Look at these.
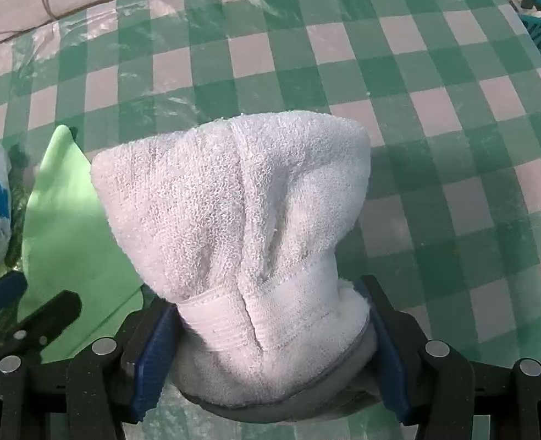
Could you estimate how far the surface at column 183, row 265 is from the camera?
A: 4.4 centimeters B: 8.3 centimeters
B

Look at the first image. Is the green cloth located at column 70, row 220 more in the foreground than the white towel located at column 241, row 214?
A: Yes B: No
B

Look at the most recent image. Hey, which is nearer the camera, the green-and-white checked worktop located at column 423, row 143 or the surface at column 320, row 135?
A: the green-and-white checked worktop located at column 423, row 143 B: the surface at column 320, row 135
B

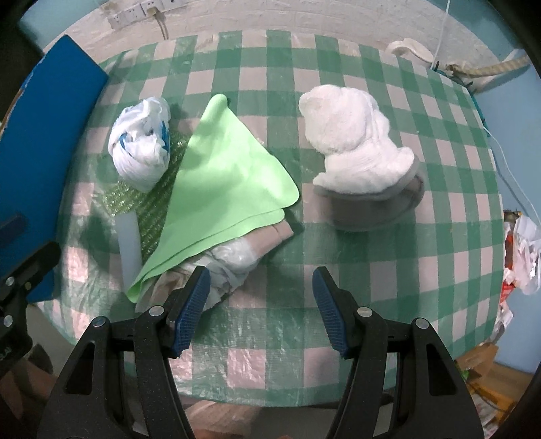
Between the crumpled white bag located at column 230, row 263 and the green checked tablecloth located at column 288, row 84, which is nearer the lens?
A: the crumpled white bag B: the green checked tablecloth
A

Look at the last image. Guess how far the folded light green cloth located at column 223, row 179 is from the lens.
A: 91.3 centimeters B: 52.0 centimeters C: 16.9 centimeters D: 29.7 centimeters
C

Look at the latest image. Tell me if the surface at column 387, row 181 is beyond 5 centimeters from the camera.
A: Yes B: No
A

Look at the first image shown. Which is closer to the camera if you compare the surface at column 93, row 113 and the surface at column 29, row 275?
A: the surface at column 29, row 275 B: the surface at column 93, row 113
A

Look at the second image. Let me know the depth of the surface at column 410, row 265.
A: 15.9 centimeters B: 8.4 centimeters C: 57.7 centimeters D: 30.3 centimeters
A

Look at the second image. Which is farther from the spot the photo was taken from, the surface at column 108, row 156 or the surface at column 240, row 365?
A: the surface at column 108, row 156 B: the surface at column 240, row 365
A

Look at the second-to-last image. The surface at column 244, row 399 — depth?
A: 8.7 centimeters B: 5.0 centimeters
A

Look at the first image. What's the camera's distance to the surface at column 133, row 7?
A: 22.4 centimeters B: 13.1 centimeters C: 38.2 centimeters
A

